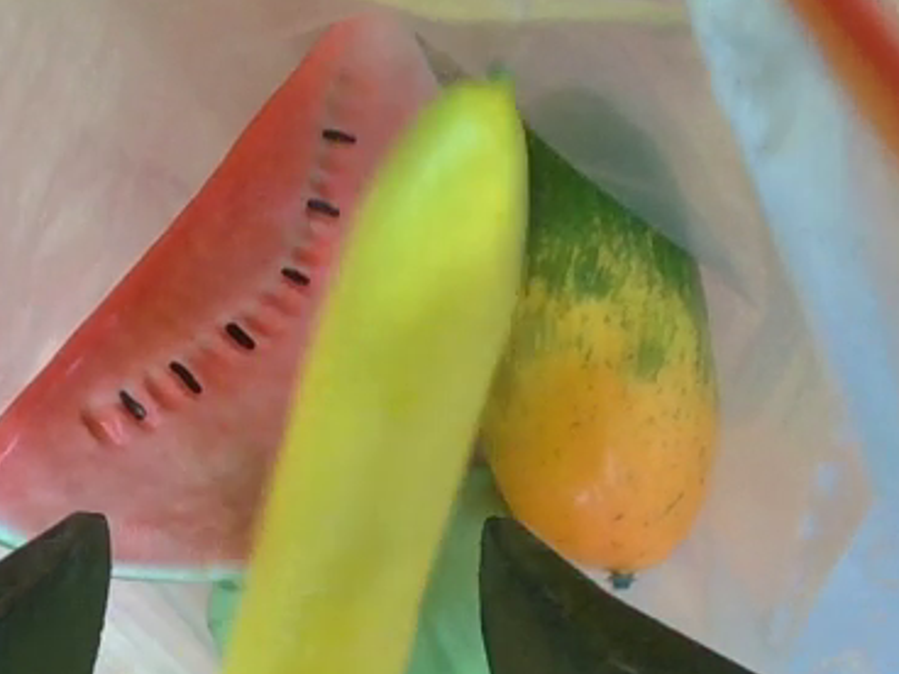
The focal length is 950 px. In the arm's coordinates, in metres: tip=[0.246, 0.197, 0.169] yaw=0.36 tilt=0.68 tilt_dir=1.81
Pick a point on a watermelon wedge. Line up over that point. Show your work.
Watermelon wedge: at (152, 421)
Going straight down, the gripper lands at: (283, 501)
Error right in the picture ≈ -0.025 m
Error up in the picture ≈ 0.011 m
Picture right, in the arm's axes = (cos(yaw), sin(yaw)) = (cos(0.36), sin(0.36)) = (0.936, 0.352)
Picture up, in the arm's axes = (-sin(yaw), cos(yaw)) = (-0.352, 0.936)
Move = error right × picture right + error up × picture up = -0.025 × (0.936, 0.352) + 0.011 × (-0.352, 0.936) = (-0.027, 0.001) m
Target = tip + move = (0.246, 0.197) + (-0.027, 0.001) = (0.219, 0.198) m
Distance to move = √((-0.027)² + 0.001²) = 0.027 m
Lined up to begin with (within 0.02 m)? 0.027 ≥ 0.02, so no
